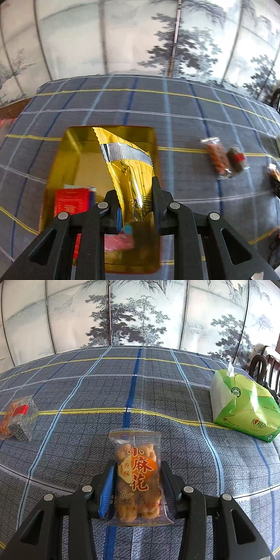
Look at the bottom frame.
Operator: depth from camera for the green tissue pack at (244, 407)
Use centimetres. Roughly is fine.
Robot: About 14 centimetres.
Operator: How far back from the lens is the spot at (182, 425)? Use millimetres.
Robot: Looks like 166 millimetres.
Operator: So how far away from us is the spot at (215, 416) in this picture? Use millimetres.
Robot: 171 millimetres or so.
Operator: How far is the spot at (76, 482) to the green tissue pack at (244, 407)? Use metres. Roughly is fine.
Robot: They're about 0.22 metres apart.
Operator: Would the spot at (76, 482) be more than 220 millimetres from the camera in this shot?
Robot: no
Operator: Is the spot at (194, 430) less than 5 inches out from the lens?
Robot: no
